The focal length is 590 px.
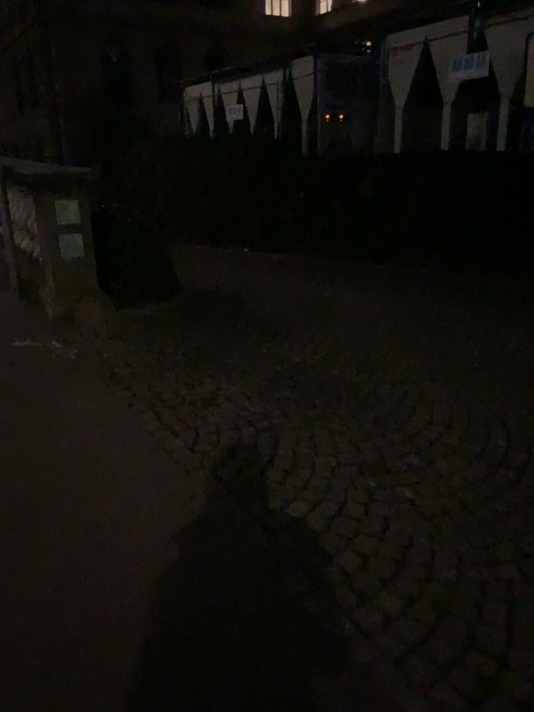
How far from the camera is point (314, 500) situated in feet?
7.50

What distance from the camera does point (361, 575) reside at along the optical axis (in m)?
1.90

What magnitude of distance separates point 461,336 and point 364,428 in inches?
77.6

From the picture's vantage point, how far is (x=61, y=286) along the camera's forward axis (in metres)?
4.43

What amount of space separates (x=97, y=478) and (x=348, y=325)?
278 centimetres

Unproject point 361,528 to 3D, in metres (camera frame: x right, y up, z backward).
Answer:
(0.35, -0.65, -2.13)

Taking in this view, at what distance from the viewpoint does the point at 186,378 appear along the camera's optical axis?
136 inches

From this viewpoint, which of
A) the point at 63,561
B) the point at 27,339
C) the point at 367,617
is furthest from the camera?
the point at 27,339

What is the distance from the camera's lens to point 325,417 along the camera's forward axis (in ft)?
9.84

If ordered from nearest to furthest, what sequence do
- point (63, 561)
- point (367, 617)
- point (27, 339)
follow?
1. point (367, 617)
2. point (63, 561)
3. point (27, 339)

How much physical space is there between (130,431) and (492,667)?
1820mm

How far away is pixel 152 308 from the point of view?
16.0ft

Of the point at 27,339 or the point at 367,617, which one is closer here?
the point at 367,617

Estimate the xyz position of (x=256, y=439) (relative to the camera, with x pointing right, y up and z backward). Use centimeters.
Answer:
(-5, -43, -276)

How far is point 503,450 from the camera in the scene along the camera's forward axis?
270cm

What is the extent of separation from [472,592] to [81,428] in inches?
73.5

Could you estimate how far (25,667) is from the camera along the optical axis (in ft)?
5.19

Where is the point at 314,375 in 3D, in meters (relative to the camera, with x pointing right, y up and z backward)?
(0.29, -0.17, -3.57)

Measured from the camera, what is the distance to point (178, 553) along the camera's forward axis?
6.52ft

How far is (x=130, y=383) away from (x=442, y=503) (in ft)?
6.02

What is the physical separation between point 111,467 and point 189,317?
2.32 meters
